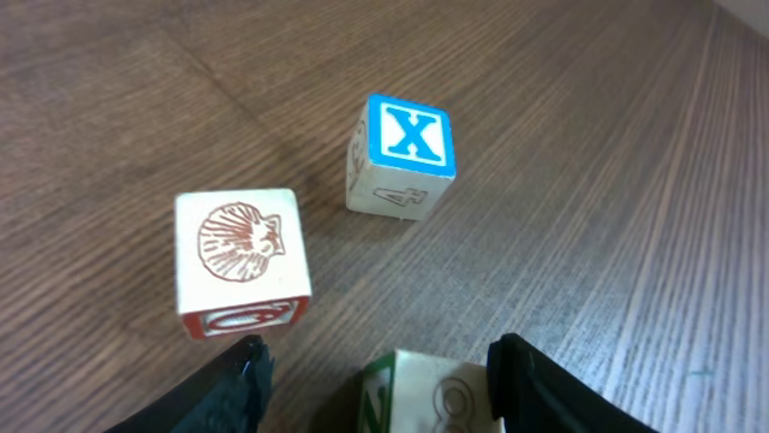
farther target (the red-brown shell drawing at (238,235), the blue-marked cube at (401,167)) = the blue-marked cube
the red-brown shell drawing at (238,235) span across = 1.9 cm
